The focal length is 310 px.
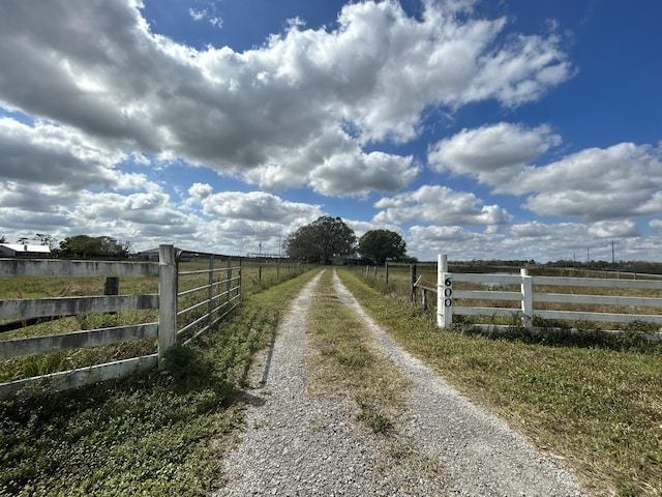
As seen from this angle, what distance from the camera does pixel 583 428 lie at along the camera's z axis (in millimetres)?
2898

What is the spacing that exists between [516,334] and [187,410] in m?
5.97

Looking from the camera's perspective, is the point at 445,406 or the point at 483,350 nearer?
the point at 445,406

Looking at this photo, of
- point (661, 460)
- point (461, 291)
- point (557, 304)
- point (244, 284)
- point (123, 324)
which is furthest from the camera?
point (244, 284)

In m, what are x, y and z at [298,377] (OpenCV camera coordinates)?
(-0.44, 1.75, 4.23)

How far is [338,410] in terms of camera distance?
3.29 meters

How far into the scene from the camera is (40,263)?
3.19 metres

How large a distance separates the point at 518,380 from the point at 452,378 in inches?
31.4

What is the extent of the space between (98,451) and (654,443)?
4594 millimetres

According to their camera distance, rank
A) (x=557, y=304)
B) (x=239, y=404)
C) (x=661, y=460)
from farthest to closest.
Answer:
(x=557, y=304)
(x=239, y=404)
(x=661, y=460)

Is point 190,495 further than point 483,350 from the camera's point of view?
No

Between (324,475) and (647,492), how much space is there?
222cm

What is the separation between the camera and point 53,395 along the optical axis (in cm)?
311

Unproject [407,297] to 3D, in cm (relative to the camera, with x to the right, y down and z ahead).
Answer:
(262, 169, 1074)

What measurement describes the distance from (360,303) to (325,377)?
23.2 ft

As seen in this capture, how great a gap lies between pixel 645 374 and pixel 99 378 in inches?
268

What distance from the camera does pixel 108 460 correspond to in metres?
2.36

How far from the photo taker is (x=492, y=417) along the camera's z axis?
318 centimetres

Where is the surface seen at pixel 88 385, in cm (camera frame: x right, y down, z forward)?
(-264, 149, 339)

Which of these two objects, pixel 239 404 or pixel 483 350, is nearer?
pixel 239 404

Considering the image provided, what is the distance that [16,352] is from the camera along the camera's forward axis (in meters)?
2.96

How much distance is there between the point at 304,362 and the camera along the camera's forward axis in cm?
482

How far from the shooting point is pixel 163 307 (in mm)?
4117
